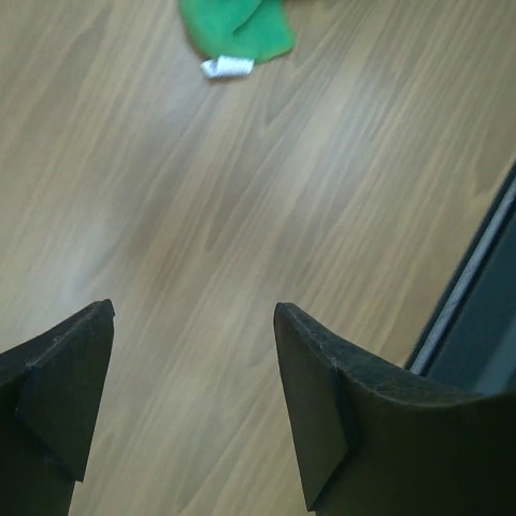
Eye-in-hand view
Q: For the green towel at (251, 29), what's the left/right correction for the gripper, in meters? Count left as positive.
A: -0.035
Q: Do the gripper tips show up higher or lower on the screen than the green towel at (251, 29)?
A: lower
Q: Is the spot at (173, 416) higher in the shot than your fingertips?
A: no
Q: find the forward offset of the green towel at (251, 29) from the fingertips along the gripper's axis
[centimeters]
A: 21.8
